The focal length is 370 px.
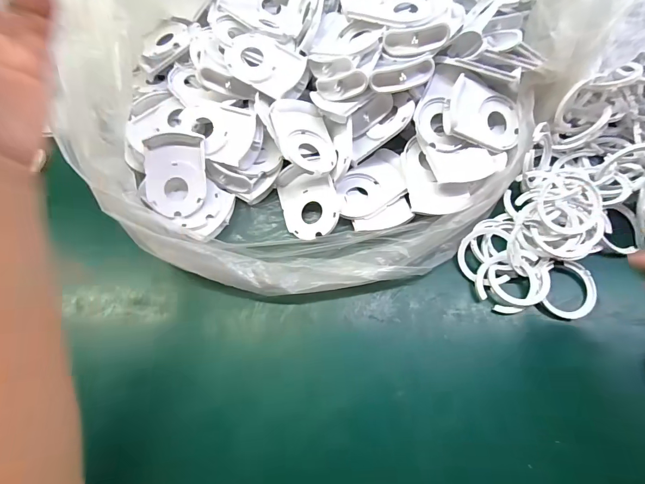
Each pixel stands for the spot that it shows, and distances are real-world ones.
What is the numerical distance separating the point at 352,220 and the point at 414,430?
0.188 metres

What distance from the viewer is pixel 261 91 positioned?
368 mm

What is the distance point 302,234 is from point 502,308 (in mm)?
192

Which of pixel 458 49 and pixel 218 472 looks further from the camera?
pixel 458 49

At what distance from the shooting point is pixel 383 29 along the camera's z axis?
13.45 inches

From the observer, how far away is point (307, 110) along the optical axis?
1.235 feet

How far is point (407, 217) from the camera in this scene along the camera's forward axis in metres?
0.351

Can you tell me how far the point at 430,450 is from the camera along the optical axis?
286 mm

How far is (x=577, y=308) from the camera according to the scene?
1.057ft

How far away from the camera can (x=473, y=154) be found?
1.146 ft

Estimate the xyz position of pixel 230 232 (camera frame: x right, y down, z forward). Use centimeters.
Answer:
(-9.3, -1.0, 37.6)

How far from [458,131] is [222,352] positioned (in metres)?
0.292

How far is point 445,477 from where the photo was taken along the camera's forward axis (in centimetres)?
27.8

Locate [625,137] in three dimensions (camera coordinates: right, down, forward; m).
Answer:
(0.307, -0.106, 0.374)

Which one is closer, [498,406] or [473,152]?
[498,406]

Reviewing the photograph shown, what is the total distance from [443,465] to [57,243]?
0.433 metres

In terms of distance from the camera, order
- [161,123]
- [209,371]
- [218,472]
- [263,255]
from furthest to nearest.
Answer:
[161,123] → [263,255] → [209,371] → [218,472]

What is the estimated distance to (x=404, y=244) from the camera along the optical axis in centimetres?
32.8

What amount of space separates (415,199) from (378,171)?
5.0 cm

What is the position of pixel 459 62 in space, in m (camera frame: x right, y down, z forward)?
(0.127, -0.166, 0.342)

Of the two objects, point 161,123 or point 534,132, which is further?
point 161,123

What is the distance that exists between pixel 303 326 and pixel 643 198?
0.319 m

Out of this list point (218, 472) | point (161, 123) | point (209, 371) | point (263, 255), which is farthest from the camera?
point (161, 123)
